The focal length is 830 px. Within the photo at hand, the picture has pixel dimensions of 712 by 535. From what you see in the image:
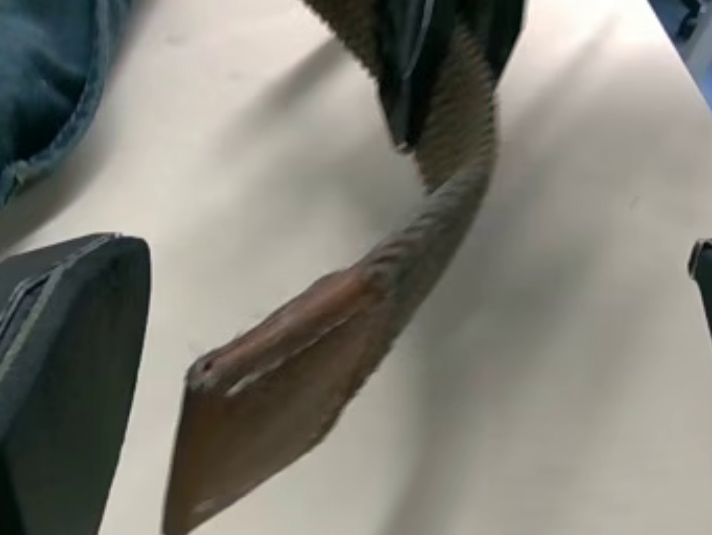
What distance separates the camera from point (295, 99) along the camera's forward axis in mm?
291

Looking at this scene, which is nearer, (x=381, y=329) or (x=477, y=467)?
(x=381, y=329)

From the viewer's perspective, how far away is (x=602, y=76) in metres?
0.353

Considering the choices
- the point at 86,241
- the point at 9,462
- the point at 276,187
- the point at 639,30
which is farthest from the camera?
the point at 639,30

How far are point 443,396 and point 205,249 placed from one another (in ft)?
0.252

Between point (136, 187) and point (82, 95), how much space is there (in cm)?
3.4

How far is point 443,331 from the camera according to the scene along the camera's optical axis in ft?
0.728

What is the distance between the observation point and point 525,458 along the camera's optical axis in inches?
7.76

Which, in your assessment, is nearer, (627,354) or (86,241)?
(86,241)

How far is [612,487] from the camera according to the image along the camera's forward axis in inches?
7.70

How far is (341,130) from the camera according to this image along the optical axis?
0.282m

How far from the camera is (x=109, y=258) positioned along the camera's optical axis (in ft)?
0.270

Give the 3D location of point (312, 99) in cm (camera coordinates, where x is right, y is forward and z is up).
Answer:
(-1.6, 29.3, 6.0)

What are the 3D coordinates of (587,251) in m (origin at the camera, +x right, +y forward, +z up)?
(0.072, 0.259, 0.005)

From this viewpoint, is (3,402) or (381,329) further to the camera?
(381,329)

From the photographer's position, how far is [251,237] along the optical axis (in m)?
0.236

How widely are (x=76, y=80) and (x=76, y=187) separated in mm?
45

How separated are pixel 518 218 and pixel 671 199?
0.218 feet

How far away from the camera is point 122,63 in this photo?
28.6 centimetres

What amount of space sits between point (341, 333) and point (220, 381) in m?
0.020

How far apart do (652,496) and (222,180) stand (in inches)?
5.83

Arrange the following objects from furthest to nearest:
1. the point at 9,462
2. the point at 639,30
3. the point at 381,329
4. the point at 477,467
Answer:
the point at 639,30
the point at 477,467
the point at 381,329
the point at 9,462

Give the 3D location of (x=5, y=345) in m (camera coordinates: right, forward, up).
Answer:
(-0.028, 0.066, -0.006)
